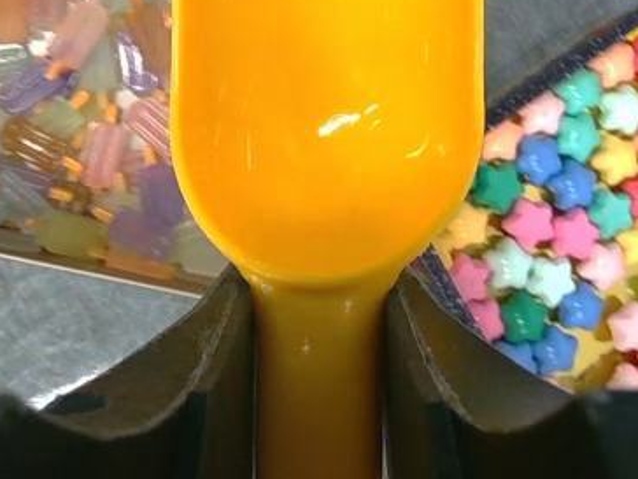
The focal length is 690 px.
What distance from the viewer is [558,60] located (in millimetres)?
289

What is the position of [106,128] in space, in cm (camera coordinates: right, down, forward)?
(-8.8, -4.6, 28.2)

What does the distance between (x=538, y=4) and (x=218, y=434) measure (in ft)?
0.990

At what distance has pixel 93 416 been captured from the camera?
0.071 m

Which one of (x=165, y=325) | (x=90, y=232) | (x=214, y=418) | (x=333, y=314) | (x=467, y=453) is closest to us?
(x=467, y=453)

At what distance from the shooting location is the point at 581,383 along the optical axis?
336mm

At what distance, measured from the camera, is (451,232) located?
30.8 cm

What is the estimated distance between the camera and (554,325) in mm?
327

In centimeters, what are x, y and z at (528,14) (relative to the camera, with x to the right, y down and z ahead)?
(10.1, -10.9, 32.1)

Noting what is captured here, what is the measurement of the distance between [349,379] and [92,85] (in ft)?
0.670

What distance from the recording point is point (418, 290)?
12.4 cm

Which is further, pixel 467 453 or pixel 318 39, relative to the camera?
pixel 318 39

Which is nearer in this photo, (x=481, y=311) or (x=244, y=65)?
(x=244, y=65)

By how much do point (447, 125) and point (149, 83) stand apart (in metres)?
0.188

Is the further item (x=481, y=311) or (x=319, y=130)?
(x=481, y=311)

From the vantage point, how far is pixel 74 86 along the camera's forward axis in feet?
0.911

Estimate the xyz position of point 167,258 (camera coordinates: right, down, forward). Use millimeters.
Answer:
(-62, 7, 286)

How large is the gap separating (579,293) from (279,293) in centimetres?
24.1

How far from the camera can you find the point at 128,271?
0.276 meters

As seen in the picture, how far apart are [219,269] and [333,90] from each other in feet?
0.528

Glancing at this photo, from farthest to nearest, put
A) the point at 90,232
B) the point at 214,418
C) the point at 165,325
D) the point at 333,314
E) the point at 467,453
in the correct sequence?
the point at 165,325 > the point at 90,232 > the point at 333,314 > the point at 214,418 > the point at 467,453

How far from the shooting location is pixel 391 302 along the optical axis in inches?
4.66

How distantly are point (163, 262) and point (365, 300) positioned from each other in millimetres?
178
